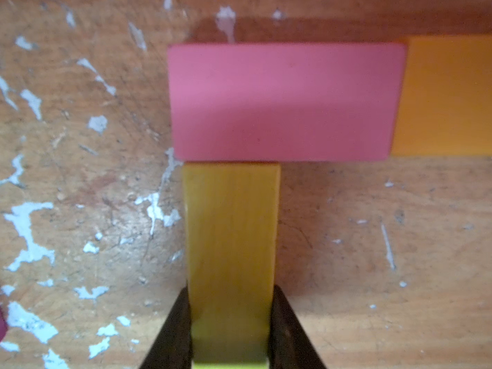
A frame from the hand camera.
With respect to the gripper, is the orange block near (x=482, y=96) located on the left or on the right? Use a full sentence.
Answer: To reach the orange block near (x=482, y=96), the hand has to go right.
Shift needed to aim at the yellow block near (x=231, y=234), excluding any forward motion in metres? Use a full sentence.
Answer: To aim the arm at the yellow block near (x=231, y=234), jog it 0.001m to the left and 0.037m up.
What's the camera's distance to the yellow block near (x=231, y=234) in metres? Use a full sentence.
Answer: The distance between the lens and the yellow block near (x=231, y=234) is 0.074m.
